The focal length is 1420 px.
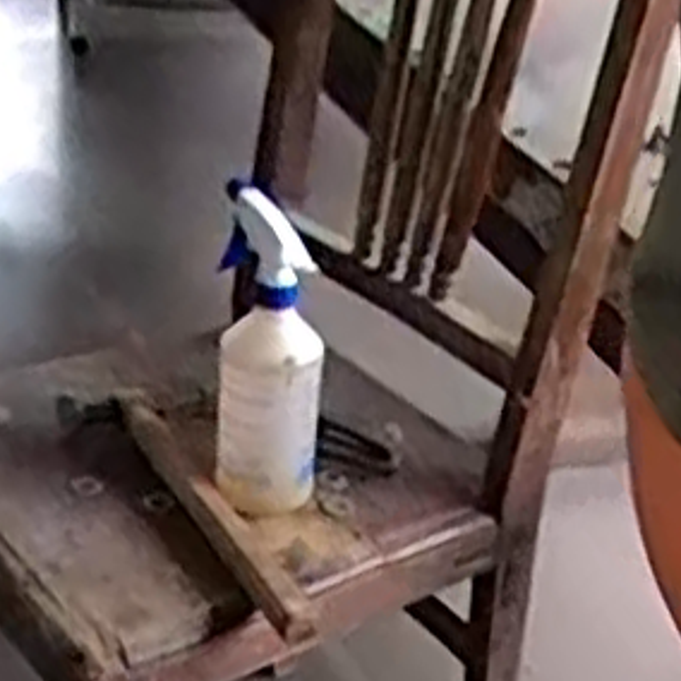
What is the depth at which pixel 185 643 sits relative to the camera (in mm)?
893

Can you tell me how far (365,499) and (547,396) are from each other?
15.0 centimetres

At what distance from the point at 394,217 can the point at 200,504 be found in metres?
0.278

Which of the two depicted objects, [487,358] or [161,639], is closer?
[161,639]

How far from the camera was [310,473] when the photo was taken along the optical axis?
1.012m

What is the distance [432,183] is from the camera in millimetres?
1094

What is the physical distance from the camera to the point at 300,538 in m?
0.996

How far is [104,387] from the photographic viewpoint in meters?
1.174

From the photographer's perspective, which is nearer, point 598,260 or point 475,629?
point 598,260

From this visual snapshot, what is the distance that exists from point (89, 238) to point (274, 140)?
145.6 cm

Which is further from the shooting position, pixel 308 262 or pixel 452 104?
pixel 452 104

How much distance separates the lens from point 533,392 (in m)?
1.012

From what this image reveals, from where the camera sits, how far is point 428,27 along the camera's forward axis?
106.5 centimetres

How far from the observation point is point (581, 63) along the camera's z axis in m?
1.373

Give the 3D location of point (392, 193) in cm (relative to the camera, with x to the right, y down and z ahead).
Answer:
(3.9, -11.2, 111.8)

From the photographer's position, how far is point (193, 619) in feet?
2.970

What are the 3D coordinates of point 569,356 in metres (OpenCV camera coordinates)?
(0.159, 0.012, 1.013)

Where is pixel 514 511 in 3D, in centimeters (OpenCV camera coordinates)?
(12.8, 12.7, 105.4)

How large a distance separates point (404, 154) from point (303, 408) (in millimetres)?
242

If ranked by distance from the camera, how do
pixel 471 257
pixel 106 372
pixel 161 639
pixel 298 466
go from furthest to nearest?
1. pixel 106 372
2. pixel 471 257
3. pixel 298 466
4. pixel 161 639

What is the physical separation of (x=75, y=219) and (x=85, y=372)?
1472mm

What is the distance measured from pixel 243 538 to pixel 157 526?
61 millimetres

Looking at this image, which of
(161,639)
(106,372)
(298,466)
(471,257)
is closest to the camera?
(161,639)
